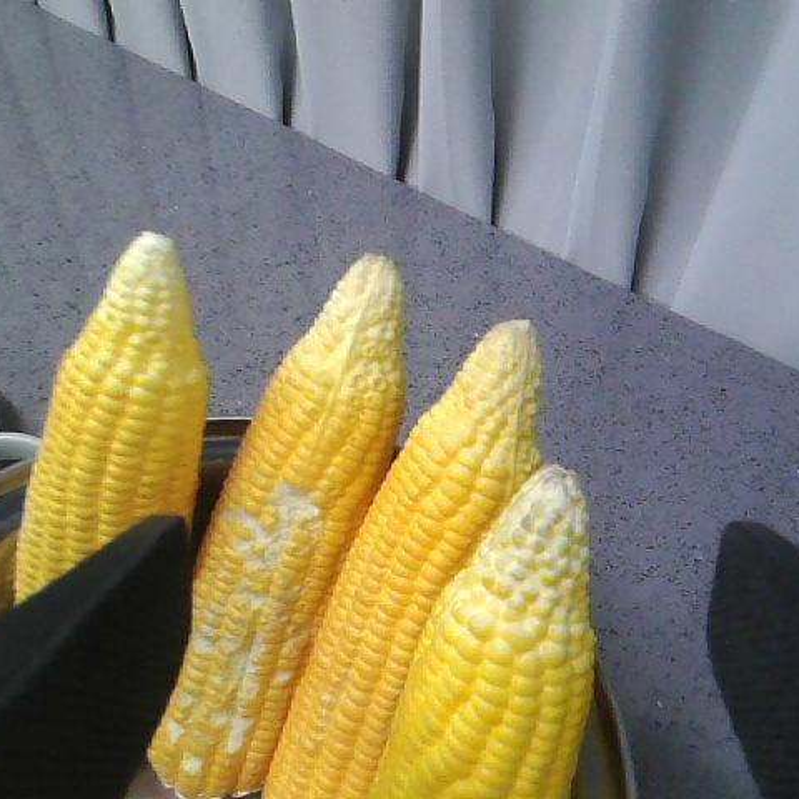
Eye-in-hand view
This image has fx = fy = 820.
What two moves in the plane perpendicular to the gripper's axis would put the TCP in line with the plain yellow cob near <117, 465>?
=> left: 3.5 inches and down: 1.1 inches
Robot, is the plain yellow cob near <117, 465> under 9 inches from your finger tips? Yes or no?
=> yes
